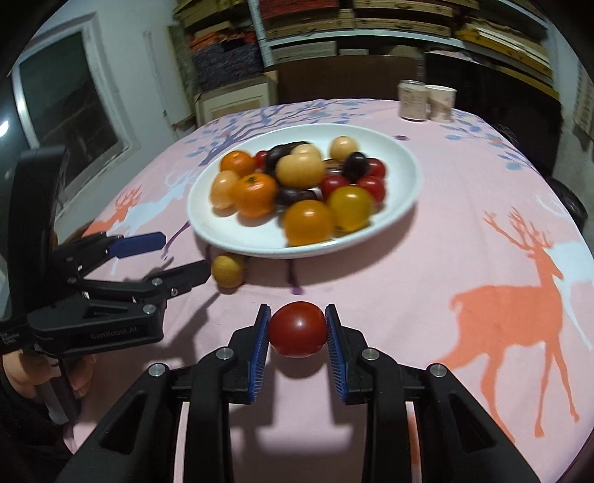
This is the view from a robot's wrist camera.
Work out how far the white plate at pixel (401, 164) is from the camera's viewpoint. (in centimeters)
22.6 centimeters.

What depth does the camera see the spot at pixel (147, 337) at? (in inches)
Close to 3.6 inches.

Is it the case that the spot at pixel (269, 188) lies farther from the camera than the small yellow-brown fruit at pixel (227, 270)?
yes

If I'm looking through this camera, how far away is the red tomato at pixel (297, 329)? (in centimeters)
10.8 centimeters or so.

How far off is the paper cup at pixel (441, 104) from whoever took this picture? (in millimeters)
Approximately 342 millimeters.

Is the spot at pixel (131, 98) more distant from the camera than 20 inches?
yes

